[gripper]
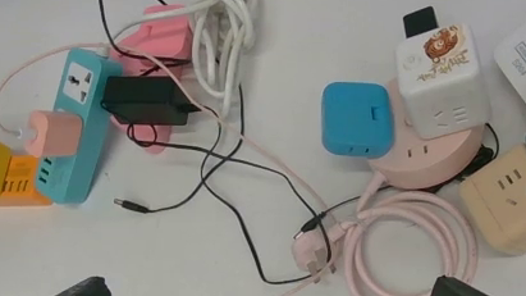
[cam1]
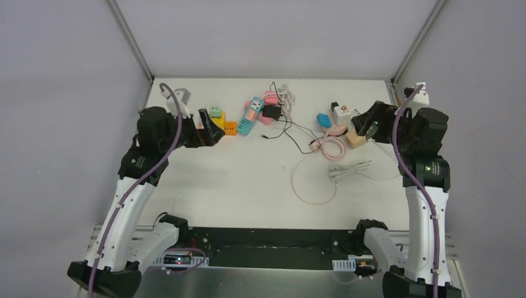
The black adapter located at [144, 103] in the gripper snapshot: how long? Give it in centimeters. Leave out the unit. 8.3
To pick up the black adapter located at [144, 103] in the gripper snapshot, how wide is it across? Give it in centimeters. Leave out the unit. 4.6
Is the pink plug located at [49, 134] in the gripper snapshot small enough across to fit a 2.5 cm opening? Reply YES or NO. NO.
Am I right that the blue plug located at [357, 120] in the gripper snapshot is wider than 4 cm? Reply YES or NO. YES.
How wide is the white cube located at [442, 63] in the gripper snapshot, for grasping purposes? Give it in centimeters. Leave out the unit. 5.5
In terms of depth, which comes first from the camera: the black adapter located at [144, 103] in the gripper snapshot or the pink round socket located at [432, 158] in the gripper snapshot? pink round socket
